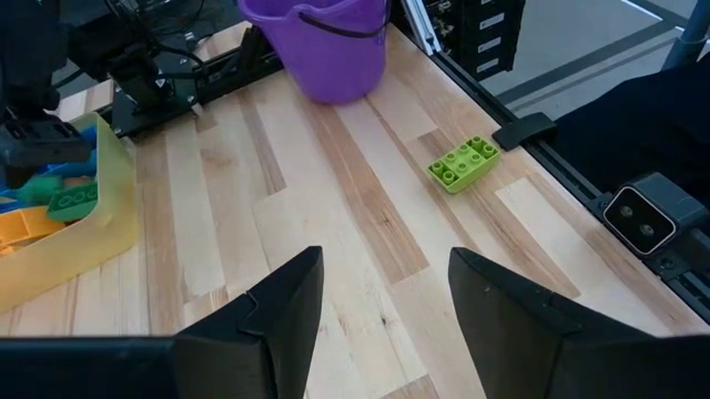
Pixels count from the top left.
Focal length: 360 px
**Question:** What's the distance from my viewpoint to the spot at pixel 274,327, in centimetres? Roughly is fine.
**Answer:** 6 centimetres or so.

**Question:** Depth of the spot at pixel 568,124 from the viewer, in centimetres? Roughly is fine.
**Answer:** It's roughly 36 centimetres from the lens.

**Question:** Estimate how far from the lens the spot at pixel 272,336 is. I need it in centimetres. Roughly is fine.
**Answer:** Somewhere near 6 centimetres.

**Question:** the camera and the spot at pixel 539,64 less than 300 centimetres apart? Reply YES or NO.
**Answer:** YES.

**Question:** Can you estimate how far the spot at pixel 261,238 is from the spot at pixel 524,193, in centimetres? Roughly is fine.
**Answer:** Best guess: 26 centimetres.

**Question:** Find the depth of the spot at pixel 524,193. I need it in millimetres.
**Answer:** Approximately 328 millimetres.

